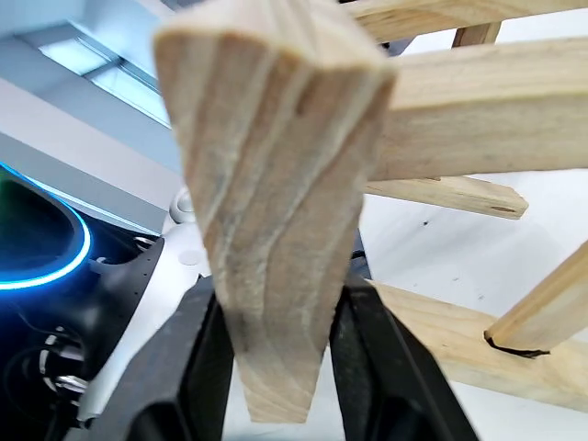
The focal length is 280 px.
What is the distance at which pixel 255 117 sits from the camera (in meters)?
0.048

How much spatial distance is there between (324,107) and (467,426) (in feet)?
0.218

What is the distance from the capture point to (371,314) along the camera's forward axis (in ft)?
0.214

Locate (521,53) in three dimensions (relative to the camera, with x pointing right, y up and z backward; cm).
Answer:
(5.2, 4.2, -6.1)

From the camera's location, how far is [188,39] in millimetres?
43

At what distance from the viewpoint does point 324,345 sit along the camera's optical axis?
0.079 metres

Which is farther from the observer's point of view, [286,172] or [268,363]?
[268,363]

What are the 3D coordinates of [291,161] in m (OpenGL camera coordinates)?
(0.000, 0.015, -0.052)

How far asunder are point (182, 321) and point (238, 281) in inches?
0.61

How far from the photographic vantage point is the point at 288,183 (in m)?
0.054

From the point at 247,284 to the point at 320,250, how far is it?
0.062 ft

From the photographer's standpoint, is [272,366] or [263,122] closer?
[263,122]

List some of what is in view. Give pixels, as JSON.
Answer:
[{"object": "slimmer crossbar", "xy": [450, 193]}]

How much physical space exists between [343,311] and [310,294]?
0.011 metres

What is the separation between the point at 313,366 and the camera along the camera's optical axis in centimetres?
8.5

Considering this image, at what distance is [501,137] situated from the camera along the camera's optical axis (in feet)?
0.202

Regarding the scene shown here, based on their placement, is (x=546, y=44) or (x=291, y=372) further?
(x=291, y=372)

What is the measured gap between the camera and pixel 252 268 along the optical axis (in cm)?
6.3
